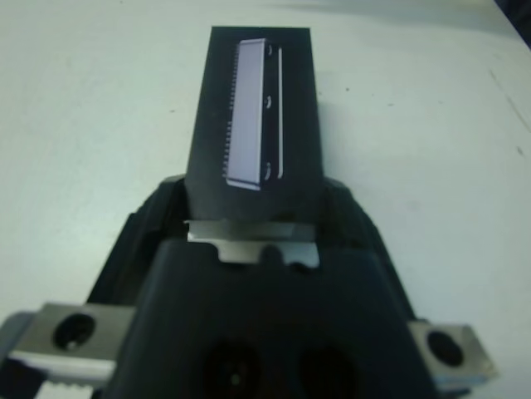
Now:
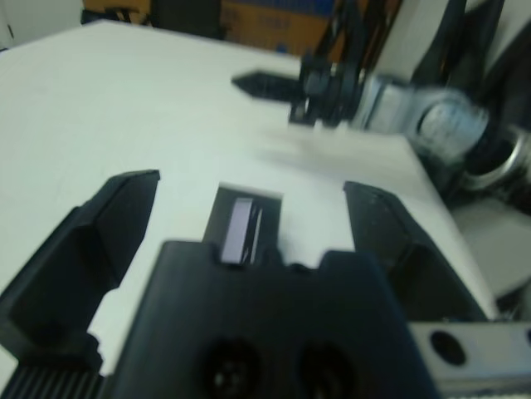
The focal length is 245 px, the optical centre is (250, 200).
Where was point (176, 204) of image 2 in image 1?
[166, 77]
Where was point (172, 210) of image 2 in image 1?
[163, 87]
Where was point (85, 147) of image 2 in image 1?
[33, 30]
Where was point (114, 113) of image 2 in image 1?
out of view
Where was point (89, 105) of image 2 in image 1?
out of view
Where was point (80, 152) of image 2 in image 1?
[29, 37]
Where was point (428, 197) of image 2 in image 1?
[500, 22]
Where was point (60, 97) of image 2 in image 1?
out of view
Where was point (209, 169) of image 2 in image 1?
[199, 23]
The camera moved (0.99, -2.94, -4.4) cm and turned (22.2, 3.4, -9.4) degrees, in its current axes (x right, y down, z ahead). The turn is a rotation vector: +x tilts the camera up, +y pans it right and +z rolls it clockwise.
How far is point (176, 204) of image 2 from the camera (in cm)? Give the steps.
In image 1: (166, 77)
Lens distortion: small
Corrected for the turn = (166, 77) rotated by (-22.2, -3.4, 9.4) degrees = (172, 168)
Parallax in y = 168 - 204 = -36 px
Pixels from centre = 168 - 200 = -32 px
Depth = (focal length * move down - pixels from centre * move ahead) / parallax = (245 * (-2.94) - (-32) * (-4.4)) / (-36) = (-720.3 - 140.8) / (-36) = -861.1 / (-36) = 23.9 cm
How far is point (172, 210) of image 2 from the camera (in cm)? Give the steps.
In image 1: (163, 87)
Lens distortion: small
Corrected for the turn = (163, 87) rotated by (-22.2, -3.4, 9.4) degrees = (167, 175)
Parallax in y = 175 - 210 = -35 px
Pixels from centre = 175 - 200 = -25 px
Depth = (focal length * move down - pixels from centre * move ahead) / parallax = (245 * (-2.94) - (-25) * (-4.4)) / (-35) = (-720.3 - 110) / (-35) = -830.3 / (-35) = 23.7 cm
